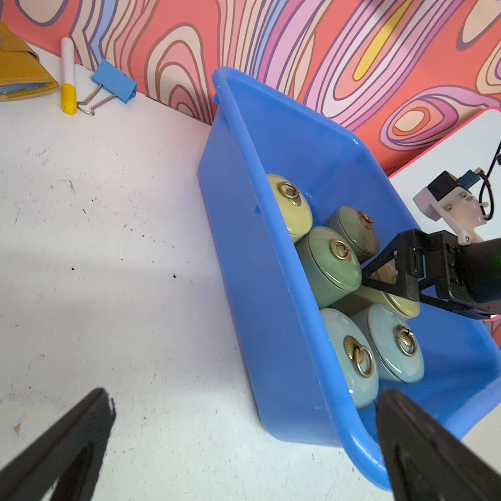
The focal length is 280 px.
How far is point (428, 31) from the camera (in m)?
0.488
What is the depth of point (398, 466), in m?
0.084
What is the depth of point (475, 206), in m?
0.312
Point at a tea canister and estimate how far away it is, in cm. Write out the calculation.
Pixel: (326, 256)
Edge pixels: (315, 227), (343, 296)
Size in the image = sqrt((343 - 315)**2 + (296 - 227)**2) = 74 px
True size ~ 7.8 cm
Depth = focal length * true size / size in the image = 280 * 7.8 / 74 = 29.5 cm
